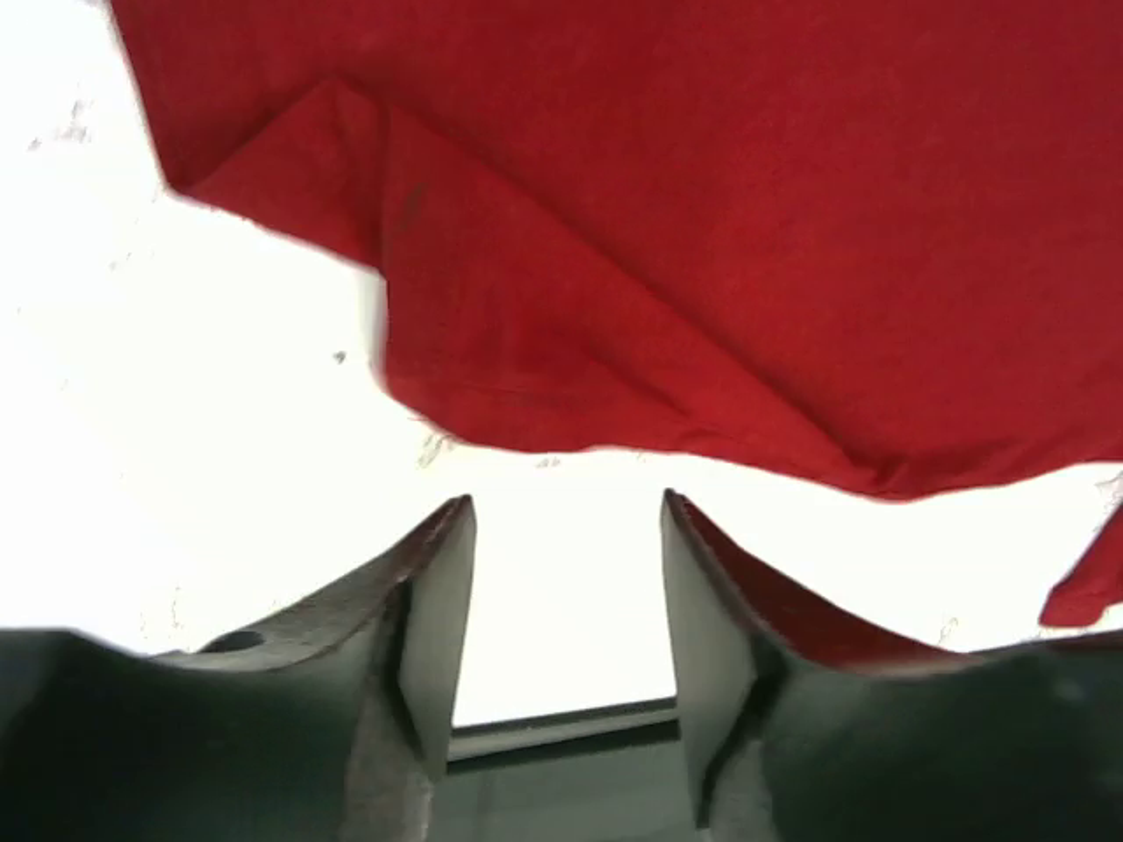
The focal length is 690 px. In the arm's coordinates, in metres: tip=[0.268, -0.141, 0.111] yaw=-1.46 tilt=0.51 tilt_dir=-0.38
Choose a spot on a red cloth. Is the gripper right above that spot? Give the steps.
Red cloth: at (801, 237)
Going straight down, the gripper lands at: (490, 359)
Error right in the image ≈ 0.115 m
Error up in the image ≈ 0.037 m
Image right, in the arm's axes = (cos(yaw), sin(yaw)) = (cos(-1.46), sin(-1.46)) = (0.111, -0.994)
Image up, in the arm's axes = (-sin(yaw), cos(yaw)) = (0.994, 0.111)
Move = error right * image right + error up * image up = 0.115 * (0.111, -0.994) + 0.037 * (0.994, 0.111) = (0.050, -0.110) m
New position = tip + move = (0.268, -0.141) + (0.050, -0.110) = (0.318, -0.251) m
Distance to move = sqrt(0.050^2 + (-0.110)^2) = 0.121 m
Lined up (within 0.02 m)? 0.121 >= 0.02, so no
